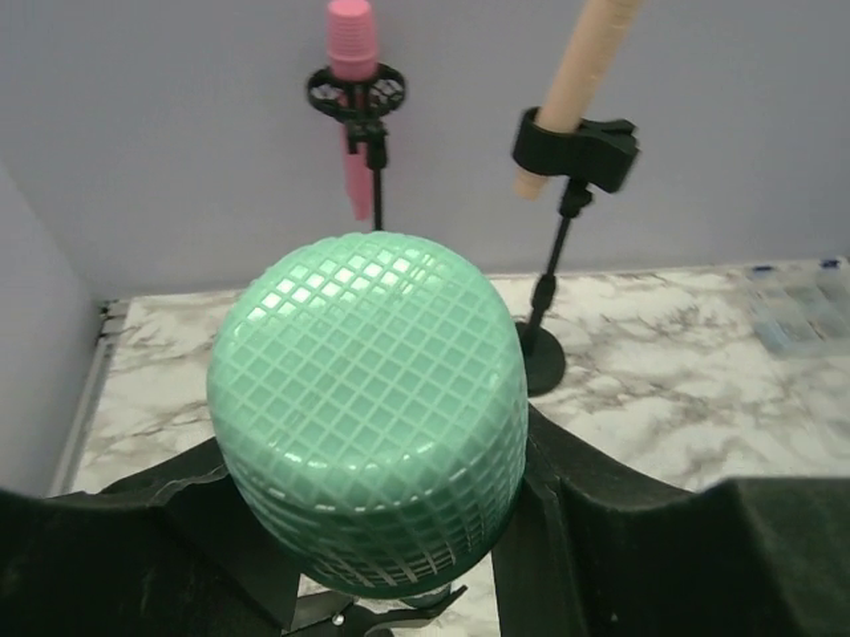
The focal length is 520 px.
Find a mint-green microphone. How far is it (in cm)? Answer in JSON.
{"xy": [367, 374], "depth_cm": 7.2}
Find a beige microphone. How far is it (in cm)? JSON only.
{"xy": [603, 25], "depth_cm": 34.9}
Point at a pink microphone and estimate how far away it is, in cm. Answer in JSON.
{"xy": [352, 33], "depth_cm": 43.5}
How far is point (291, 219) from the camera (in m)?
0.66
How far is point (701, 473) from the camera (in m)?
0.59
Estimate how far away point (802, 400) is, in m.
0.66
